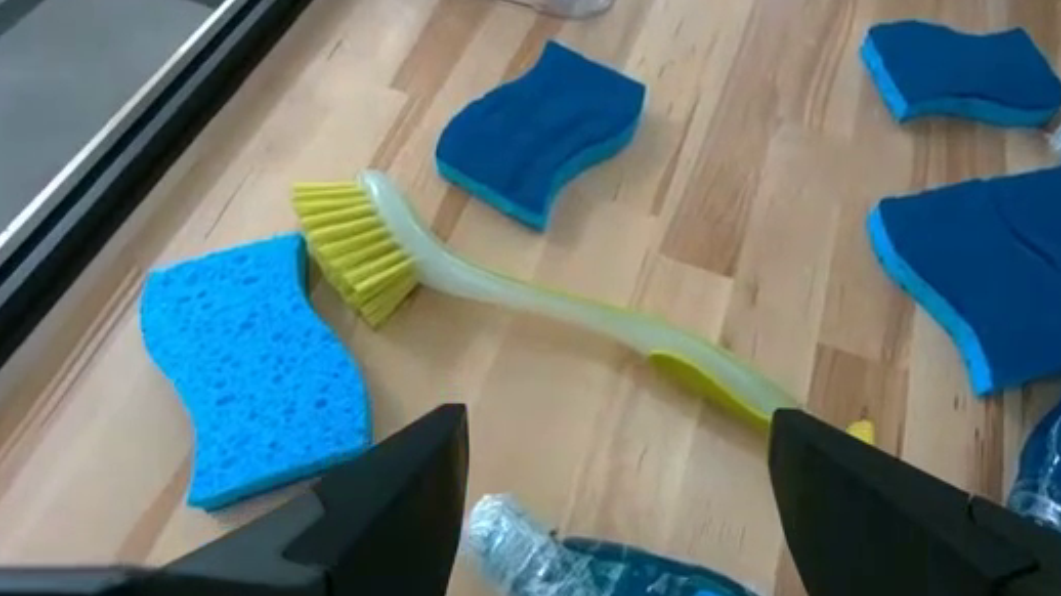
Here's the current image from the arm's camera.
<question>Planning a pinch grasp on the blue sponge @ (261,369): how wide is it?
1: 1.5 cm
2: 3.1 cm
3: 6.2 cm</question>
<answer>3: 6.2 cm</answer>
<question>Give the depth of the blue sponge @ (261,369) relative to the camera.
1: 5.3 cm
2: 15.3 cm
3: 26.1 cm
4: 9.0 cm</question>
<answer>3: 26.1 cm</answer>
